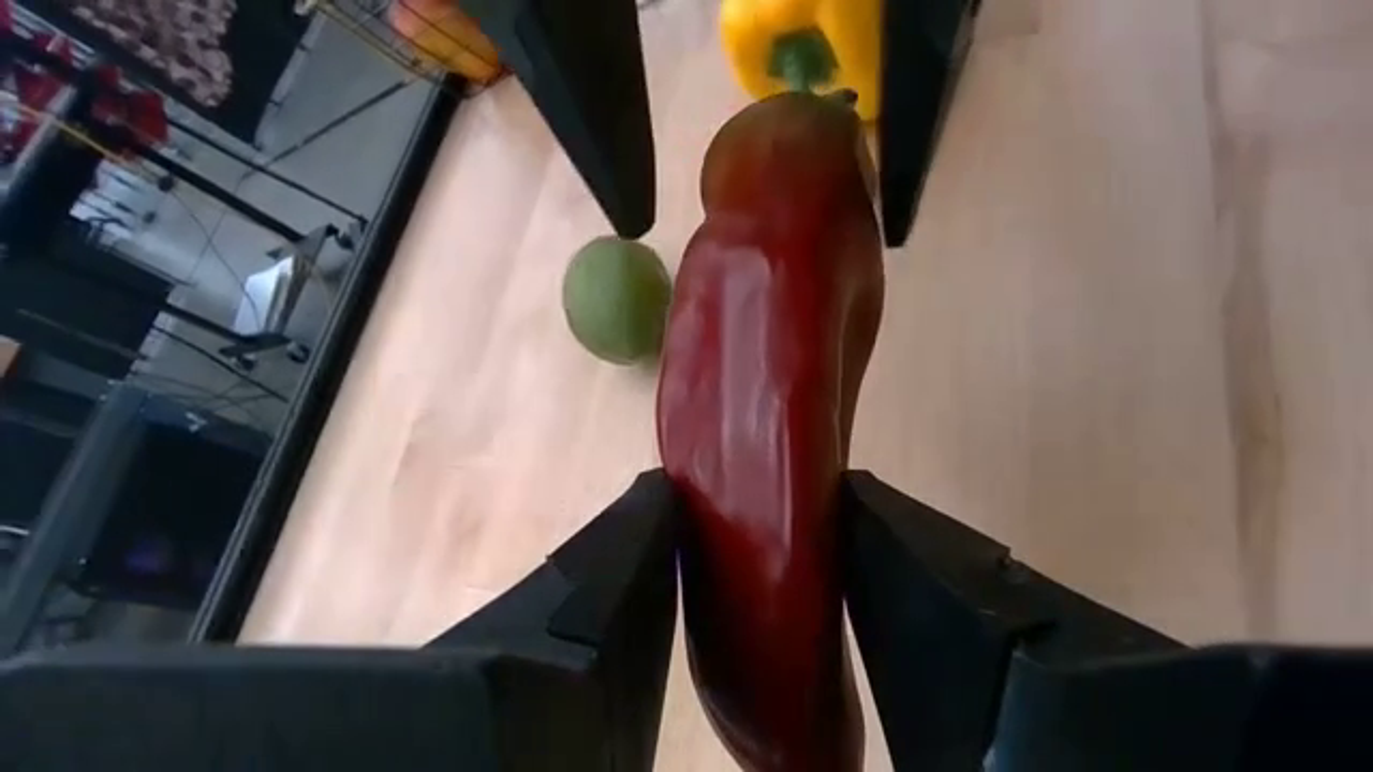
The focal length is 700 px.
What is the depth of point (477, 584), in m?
0.313
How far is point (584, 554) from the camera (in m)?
0.077
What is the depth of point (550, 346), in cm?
35.4
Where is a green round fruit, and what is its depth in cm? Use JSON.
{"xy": [616, 286], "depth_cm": 27.8}
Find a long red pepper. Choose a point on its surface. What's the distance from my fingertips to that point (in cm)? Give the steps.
Where the fingertips would meet: at (756, 514), depth: about 11.0 cm
Long red pepper: at (775, 320), depth: about 9.8 cm
Ahead = object depth - fingertip depth = 9.8 - 11.0 = -1.2 cm
Right of the fingertips: about 0.2 cm
Down from the fingertips: about -2.9 cm
Total distance = sqrt(ahead^2 + right^2 + down^2) = sqrt((-1.2)^2 + 0.2^2 + (-2.9)^2) = 3.1 cm
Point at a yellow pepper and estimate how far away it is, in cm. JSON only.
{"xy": [803, 43], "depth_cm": 25.3}
